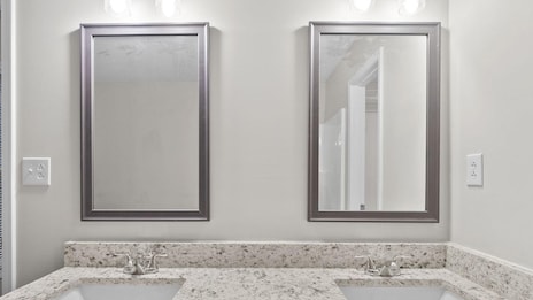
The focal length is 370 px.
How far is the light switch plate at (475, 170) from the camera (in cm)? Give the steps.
Opposite edges: (474, 153), (474, 187)
Physical size ≈ 12.0 cm
Size in the image = 187 − 153 = 34 px
Distance = focal length × physical size / size in the image = 370 × 12.0 / 34 = 130.6 cm
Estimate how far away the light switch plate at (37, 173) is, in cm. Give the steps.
Opposite edges: (21, 171), (51, 171)
Physical size ≈ 12.1 cm
Size in the image = 51 − 21 = 30 px
Distance = focal length × physical size / size in the image = 370 × 12.1 / 30 = 149.2 cm
